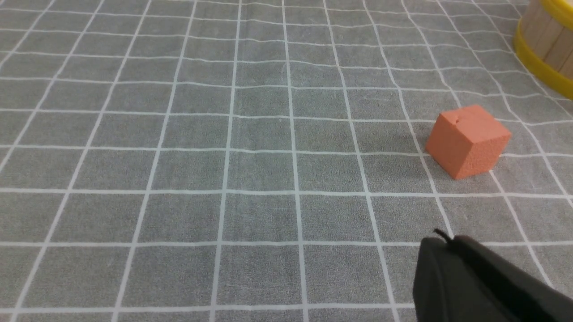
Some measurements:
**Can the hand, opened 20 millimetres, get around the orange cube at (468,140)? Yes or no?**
no

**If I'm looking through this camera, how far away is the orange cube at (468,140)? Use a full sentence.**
The z-distance from the camera to the orange cube at (468,140) is 266 millimetres.

